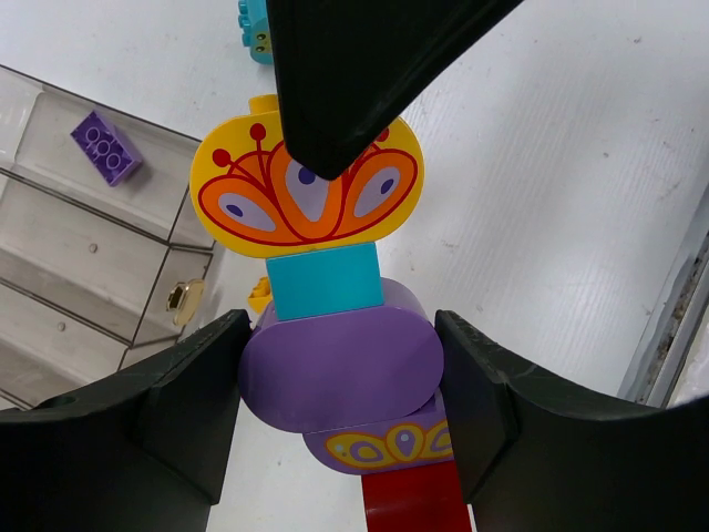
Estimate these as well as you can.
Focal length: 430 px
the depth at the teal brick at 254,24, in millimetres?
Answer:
313mm
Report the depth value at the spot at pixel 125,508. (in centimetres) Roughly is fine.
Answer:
7cm
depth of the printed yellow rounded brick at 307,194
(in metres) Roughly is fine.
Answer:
0.12m
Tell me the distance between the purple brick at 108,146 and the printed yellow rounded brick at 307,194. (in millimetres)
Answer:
334mm
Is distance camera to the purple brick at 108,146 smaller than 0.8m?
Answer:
yes
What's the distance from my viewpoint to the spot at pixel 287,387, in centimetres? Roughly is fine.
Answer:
13cm
